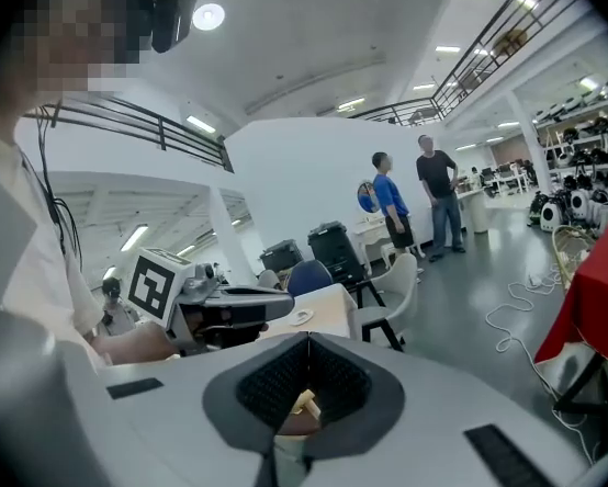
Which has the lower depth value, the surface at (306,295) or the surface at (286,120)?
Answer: That would be the surface at (306,295).
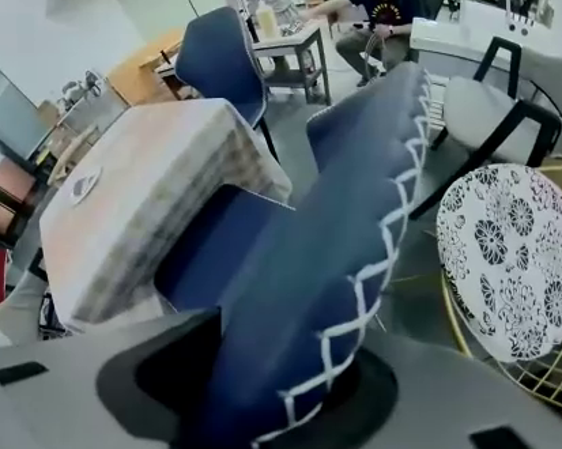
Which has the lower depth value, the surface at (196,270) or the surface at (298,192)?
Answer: That would be the surface at (196,270).
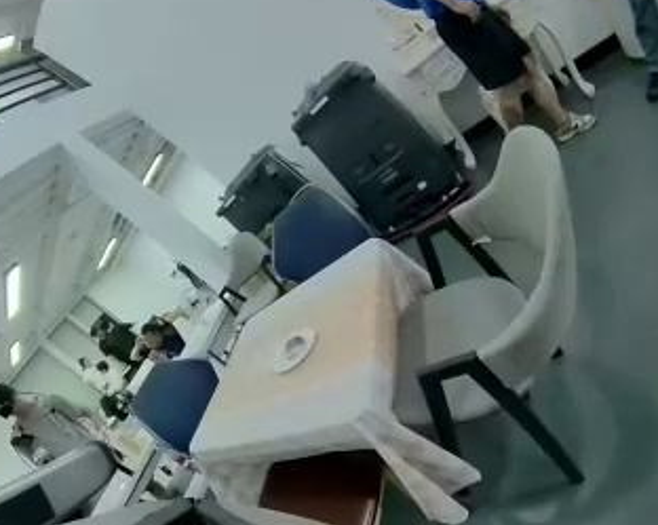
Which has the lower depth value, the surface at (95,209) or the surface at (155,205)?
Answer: That would be the surface at (155,205).
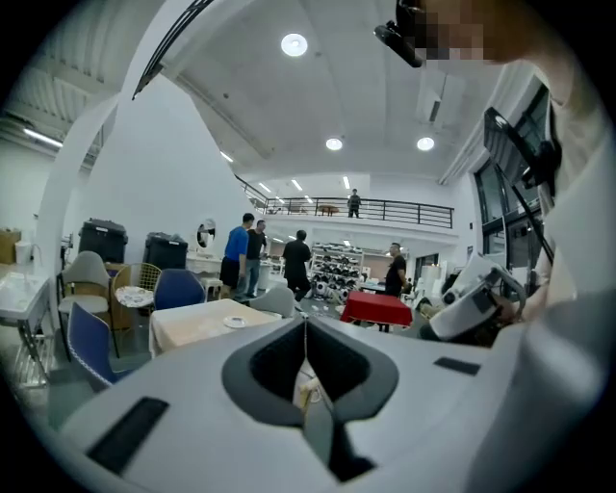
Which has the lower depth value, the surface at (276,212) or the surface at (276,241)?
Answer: That would be the surface at (276,212).
